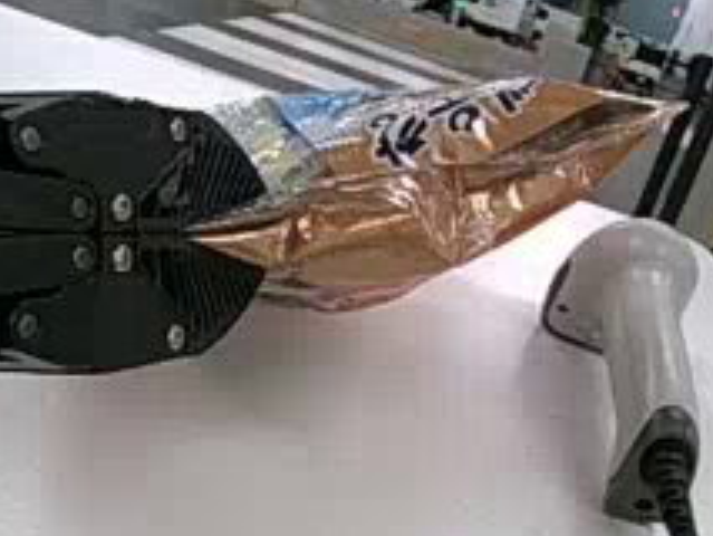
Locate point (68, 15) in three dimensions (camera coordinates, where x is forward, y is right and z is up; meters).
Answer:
(3.984, -1.450, 1.307)

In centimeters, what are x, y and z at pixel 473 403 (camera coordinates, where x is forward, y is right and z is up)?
(32.1, 5.2, -6.0)

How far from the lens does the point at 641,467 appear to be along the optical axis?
250mm

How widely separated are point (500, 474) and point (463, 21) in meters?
9.225

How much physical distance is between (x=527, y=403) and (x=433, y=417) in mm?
53

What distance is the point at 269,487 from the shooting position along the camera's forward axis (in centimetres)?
25.4

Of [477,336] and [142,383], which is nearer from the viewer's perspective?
[142,383]

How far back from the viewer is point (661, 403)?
0.855 ft

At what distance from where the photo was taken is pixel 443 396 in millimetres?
319

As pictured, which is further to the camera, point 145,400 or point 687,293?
point 687,293

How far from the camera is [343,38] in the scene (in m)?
5.965

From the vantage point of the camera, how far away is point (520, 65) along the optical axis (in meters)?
7.234

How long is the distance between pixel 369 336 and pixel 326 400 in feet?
0.186

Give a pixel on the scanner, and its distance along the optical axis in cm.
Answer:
[654, 329], 29.8 cm

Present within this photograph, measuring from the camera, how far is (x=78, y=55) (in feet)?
2.069

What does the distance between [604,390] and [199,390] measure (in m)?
0.194

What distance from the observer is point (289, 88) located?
391.0 centimetres

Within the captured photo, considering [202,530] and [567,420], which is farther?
[567,420]
